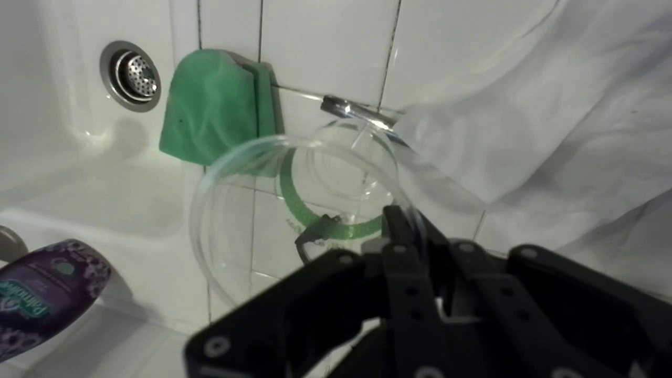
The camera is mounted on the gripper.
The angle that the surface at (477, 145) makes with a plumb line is 54°.
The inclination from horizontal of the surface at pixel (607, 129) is 10°.
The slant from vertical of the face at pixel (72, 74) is 65°.
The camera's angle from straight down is 30°.
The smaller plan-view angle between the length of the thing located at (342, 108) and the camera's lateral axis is 19°.
